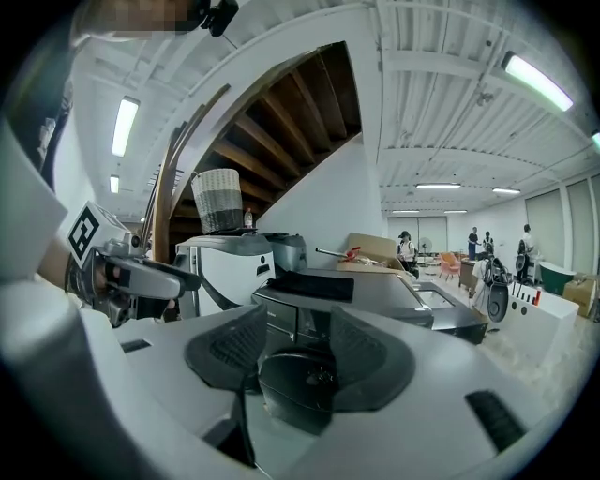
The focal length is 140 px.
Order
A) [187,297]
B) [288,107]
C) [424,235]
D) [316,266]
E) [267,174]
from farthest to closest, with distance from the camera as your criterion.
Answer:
[424,235] → [316,266] → [267,174] → [288,107] → [187,297]

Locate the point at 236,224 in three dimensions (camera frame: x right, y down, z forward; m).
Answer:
(-0.464, -0.094, 0.969)

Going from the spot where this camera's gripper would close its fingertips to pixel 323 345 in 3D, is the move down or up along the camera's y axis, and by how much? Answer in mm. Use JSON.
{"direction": "down", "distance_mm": 270}

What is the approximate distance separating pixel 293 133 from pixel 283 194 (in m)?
0.919

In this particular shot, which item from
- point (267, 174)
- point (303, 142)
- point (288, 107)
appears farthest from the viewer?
point (267, 174)

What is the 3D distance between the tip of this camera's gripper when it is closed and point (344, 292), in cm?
44.7

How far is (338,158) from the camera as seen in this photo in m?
1.790

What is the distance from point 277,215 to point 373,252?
4.663ft

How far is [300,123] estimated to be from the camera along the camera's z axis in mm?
1250

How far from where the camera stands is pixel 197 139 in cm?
126.3

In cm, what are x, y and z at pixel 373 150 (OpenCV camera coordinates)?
(111.1, -133.6, 183.4)

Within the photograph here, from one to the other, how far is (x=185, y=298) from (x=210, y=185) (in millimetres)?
819

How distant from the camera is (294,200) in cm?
199.5

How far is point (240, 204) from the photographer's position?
101.4 centimetres

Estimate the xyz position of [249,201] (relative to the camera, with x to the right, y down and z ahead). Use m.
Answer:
(-0.746, -0.532, 1.963)

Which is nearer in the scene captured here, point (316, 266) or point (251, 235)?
point (251, 235)

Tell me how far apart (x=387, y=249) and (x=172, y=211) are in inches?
94.27

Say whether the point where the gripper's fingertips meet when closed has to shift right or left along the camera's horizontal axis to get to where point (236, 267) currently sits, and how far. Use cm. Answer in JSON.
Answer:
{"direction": "left", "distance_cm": 35.6}

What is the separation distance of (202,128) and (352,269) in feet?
6.788

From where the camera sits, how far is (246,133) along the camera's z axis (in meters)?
1.007

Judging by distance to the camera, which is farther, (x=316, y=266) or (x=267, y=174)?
(x=316, y=266)

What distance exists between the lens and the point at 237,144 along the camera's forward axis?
1151 mm

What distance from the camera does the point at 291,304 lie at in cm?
41.7

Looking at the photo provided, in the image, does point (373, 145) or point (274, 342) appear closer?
point (274, 342)

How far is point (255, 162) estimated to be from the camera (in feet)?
4.604

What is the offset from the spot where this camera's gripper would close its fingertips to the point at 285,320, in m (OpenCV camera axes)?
(-0.044, 0.216, 0.315)

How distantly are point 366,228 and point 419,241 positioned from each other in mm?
5375
